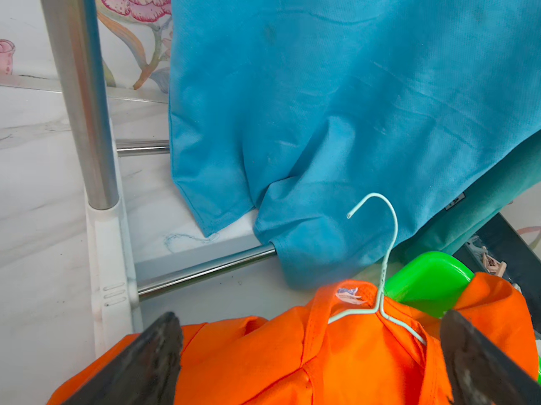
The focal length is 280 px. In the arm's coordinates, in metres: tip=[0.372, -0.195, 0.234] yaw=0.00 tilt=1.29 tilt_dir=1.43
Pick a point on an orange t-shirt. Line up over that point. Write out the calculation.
Orange t-shirt: at (292, 369)
Spot straight below the gripper: (238, 385)
Error right in the image ~ 0.033 m
Error up in the image ~ 0.011 m
Image right, in the arm's axes = (cos(yaw), sin(yaw)) = (cos(0.00), sin(0.00)) = (1.000, 0.000)
Image up, in the arm's axes = (-sin(yaw), cos(yaw)) = (0.000, 1.000)
Move = error right * image right + error up * image up = 0.033 * (1.000, 0.000) + 0.011 * (0.000, 1.000) = (0.033, 0.011) m
Target = tip + move = (0.372, -0.195) + (0.033, 0.011) = (0.405, -0.184) m
Distance to move = sqrt(0.033**2 + 0.011**2) = 0.035 m
Lined up already (within 0.02 m)? 0.035 >= 0.02, so no
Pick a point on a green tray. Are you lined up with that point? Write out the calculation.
Green tray: at (428, 285)
Spot straight below the gripper: (238, 385)
Error right in the image ~ 0.231 m
Error up in the image ~ 0.119 m
Image right, in the arm's axes = (cos(yaw), sin(yaw)) = (cos(0.00), sin(0.00)) = (1.000, 0.000)
Image up, in the arm's axes = (-sin(yaw), cos(yaw)) = (0.000, 1.000)
Move = error right * image right + error up * image up = 0.231 * (1.000, 0.000) + 0.119 * (0.000, 1.000) = (0.231, 0.119) m
Target = tip + move = (0.372, -0.195) + (0.231, 0.119) = (0.603, -0.076) m
Distance to move = sqrt(0.231**2 + 0.119**2) = 0.260 m
Lined up (within 0.02 m)? 0.260 >= 0.02, so no
